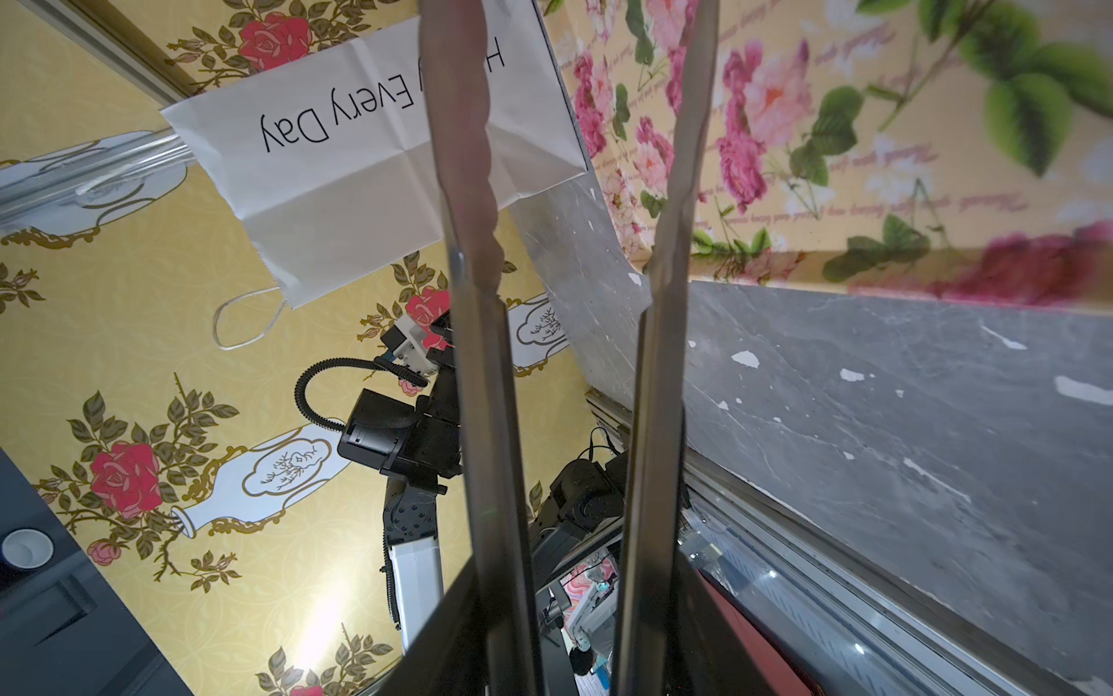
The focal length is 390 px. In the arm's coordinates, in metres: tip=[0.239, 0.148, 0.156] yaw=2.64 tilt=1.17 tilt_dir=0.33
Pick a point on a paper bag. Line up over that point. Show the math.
Paper bag: at (307, 141)
Going straight down, the gripper lands at: (959, 287)
Offset right in the image ≈ -0.316 m
Offset up in the image ≈ -0.115 m (measured in the arm's xy plane; from this camera angle, the point appears above the landing spot)
Image right, in the arm's axes = (cos(yaw), sin(yaw)) = (cos(2.64), sin(2.64)) = (-0.877, 0.481)
Image up, in the arm's axes = (-sin(yaw), cos(yaw)) = (-0.481, -0.877)
Move = offset right × image right + offset up × image up = -0.316 × (-0.877, 0.481) + (-0.115) × (-0.481, -0.877) = (0.332, -0.051) m
Goal = tip + move = (0.239, 0.148) + (0.332, -0.051) = (0.571, 0.097) m
Length of the move = √(0.332² + (-0.051)²) = 0.336 m
Lined up already (within 0.02 m)? 0.336 ≥ 0.02, so no
